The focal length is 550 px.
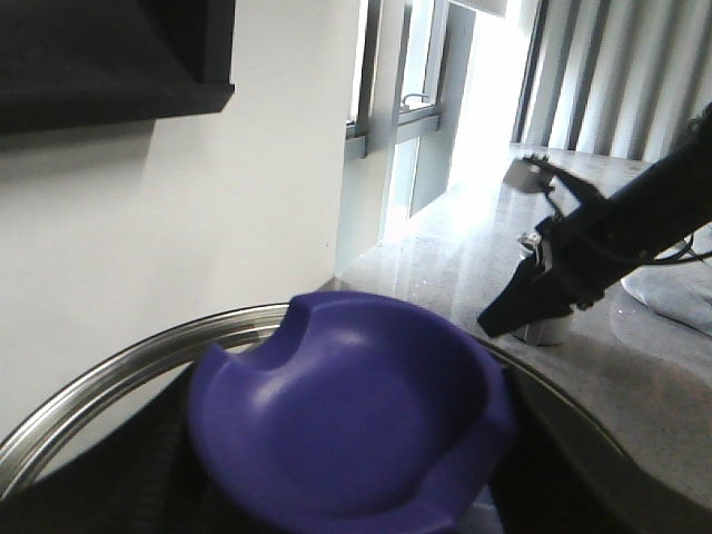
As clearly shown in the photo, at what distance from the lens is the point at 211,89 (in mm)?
403

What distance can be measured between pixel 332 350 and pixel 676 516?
0.06 m

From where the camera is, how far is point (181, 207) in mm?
505

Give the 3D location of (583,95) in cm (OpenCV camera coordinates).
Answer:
(94.7, -62.5, 230.8)

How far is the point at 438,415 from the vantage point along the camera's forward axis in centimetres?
9.8

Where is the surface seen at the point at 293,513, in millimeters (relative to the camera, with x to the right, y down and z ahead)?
(-9, 37, 75)

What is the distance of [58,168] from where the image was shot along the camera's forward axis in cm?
38.2

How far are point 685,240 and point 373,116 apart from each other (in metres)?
1.36

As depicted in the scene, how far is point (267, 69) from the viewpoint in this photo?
582 millimetres

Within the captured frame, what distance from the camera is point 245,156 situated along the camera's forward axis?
22.79 inches

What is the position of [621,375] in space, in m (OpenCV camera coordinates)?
(0.331, 0.163, 0.692)

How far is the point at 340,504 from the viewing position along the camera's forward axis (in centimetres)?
8.3

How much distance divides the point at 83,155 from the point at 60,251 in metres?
0.07

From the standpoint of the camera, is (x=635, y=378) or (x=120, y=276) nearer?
(x=120, y=276)

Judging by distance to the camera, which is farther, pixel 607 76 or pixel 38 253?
pixel 607 76

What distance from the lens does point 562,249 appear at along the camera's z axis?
426 millimetres

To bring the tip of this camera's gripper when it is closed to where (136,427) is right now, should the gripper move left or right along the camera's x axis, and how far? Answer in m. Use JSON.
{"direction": "left", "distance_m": 0.032}

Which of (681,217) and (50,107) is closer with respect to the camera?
(50,107)

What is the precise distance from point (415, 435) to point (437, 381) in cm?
1.2

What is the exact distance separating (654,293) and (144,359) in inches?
34.65

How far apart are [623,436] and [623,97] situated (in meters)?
2.02

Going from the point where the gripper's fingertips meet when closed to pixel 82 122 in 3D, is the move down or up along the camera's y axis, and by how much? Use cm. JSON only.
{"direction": "up", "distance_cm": 10.4}

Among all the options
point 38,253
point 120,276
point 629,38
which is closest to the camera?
point 38,253

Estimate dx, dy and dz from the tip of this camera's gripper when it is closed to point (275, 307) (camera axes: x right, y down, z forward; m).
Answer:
(-0.029, -0.011, 0.079)

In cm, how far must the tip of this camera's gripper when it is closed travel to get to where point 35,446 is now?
9.6

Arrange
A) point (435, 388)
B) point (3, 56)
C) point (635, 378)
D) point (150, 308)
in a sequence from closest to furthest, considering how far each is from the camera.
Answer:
point (435, 388) → point (3, 56) → point (150, 308) → point (635, 378)

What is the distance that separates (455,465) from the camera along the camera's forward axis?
8.4 centimetres
